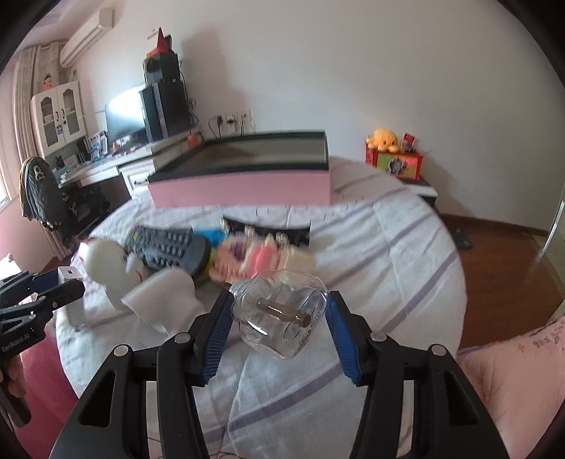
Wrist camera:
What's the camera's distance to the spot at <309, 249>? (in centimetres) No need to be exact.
21 centimetres.
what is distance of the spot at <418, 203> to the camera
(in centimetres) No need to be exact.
26 centimetres.
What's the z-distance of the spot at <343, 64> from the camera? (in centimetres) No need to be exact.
93 centimetres.
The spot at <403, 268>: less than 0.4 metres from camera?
Yes.
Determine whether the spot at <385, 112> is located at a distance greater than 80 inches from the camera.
No.
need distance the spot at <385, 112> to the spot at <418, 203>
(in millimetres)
1187 millimetres.
